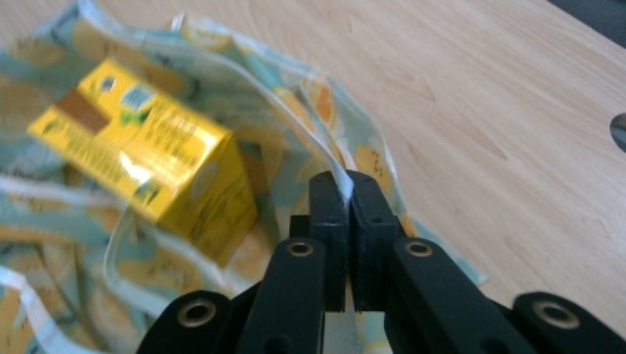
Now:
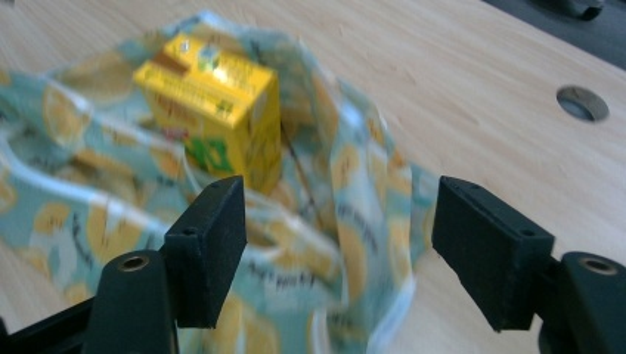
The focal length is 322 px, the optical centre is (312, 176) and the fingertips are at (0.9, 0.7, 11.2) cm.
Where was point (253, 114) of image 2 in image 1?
[192, 192]
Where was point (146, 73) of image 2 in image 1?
[47, 124]
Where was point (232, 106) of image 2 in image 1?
[159, 191]
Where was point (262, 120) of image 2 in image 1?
[212, 187]
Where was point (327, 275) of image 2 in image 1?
out of view
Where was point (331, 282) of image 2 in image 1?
out of view
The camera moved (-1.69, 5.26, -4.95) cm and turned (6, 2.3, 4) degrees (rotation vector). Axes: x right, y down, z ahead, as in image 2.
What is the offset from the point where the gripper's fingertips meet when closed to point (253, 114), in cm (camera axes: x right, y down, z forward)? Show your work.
Same point in image 1: (192, 192)
Lens distortion: small
Without the rotation = (192, 192) rotated by (-6, -2.3, -4) degrees = (178, 236)
Disparity in y = 236 - 114 = 122 px
Pixels from centre = 236 - 176 = 60 px
Depth = (focal length * move down - pixels from centre * move ahead) / disparity = (322 * 5.26 - 60 * (-4.95)) / 122 = (1693.72 - (-297)) / 122 = 1990.72 / 122 = 16.3 cm
Right of the camera = (x - centre x) * depth / focal length = (253 - 312) * 16.3 / 322 = -3.0 cm
Down from the camera = (y - centre y) * depth / focal length = (114 - 176) * 16.3 / 322 = -3.1 cm
Offset = (right, down, depth) - fingertips = (-3.0, -3.1, 16.3) - (0.9, 0.7, 11.2) = (-3.9, -3.8, 5.1) cm
If I closed now, would that point be between the fingertips? no
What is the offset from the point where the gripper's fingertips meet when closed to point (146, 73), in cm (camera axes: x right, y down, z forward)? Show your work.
Same point in image 1: (47, 124)
Lens distortion: small
Without the rotation = (47, 124) rotated by (-6, -2.3, -4) degrees = (25, 176)
Disparity in x = 25 - 146 = -121 px
Pixels from centre = 25 - 312 = -287 px
Depth = (focal length * move right - pixels from centre * move ahead) / disparity = (322 * (-1.69) - (-287) * (-4.95)) / (-121) = (-544.18 - 1420.65) / (-121) = -1964.83 / (-121) = 16.2 cm
Right of the camera = (x - centre x) * depth / focal length = (146 - 312) * 16.2 / 322 = -8.4 cm
Down from the camera = (y - centre y) * depth / focal length = (73 - 176) * 16.2 / 322 = -5.2 cm
Offset = (right, down, depth) - fingertips = (-8.4, -5.2, 16.2) - (0.9, 0.7, 11.2) = (-9.3, -5.9, 5.0) cm
If I closed now, would that point be between the fingertips? no
